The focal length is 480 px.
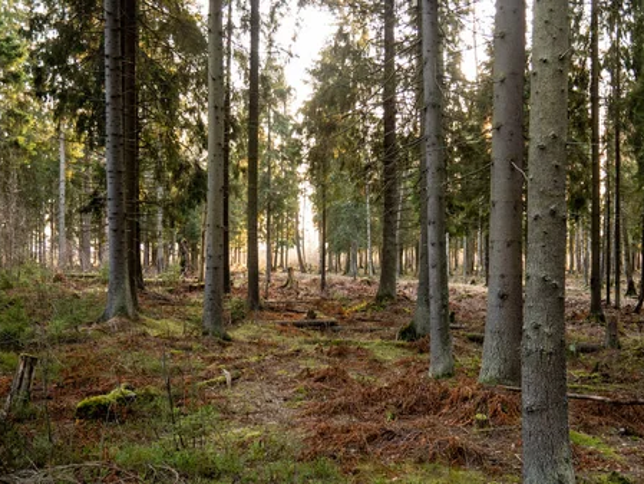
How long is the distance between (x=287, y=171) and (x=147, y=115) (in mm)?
22392

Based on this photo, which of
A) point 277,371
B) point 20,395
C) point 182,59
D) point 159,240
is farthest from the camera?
point 159,240

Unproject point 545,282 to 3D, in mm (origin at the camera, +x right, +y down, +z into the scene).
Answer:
(1579, 284, 3252)

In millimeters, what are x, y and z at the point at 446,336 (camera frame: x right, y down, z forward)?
(1883, 1424, 7062)

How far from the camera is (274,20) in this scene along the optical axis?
1474cm

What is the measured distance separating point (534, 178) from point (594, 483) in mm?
2512

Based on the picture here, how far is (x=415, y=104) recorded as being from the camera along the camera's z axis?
10.8 meters

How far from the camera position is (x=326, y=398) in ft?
21.3

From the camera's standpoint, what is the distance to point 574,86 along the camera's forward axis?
12780 mm

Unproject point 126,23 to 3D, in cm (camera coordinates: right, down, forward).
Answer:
(-482, -543, 1238)

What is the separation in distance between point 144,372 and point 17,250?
9406 millimetres

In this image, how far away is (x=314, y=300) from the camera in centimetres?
1880

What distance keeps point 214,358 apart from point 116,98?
19.9ft

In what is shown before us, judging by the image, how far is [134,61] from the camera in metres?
12.2

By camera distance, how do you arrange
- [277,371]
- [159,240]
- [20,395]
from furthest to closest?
[159,240] > [277,371] > [20,395]

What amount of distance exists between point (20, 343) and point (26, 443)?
5.28m

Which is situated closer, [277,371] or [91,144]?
[277,371]

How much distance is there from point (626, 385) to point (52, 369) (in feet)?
27.5

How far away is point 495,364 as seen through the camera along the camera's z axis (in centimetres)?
647

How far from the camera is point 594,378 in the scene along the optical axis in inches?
288

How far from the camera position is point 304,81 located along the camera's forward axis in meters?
18.1

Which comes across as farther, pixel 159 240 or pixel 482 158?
pixel 159 240

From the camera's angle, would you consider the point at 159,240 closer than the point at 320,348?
No
